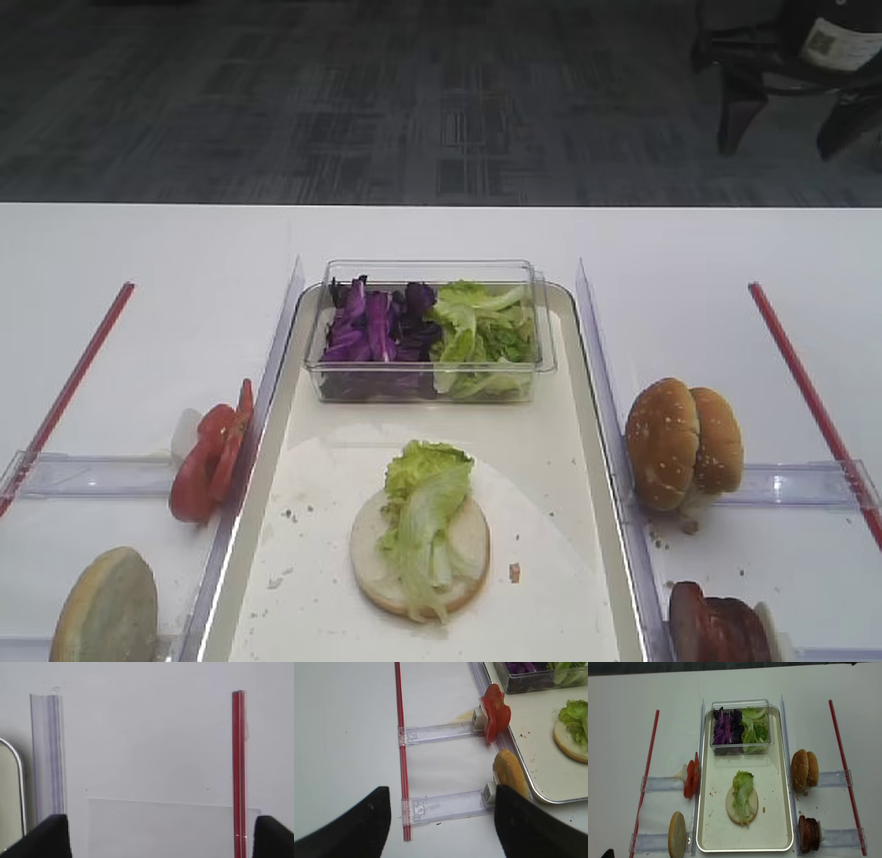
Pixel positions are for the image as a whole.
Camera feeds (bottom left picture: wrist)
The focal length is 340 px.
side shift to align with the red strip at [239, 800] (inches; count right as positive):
2.8
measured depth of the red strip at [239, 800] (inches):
12.0
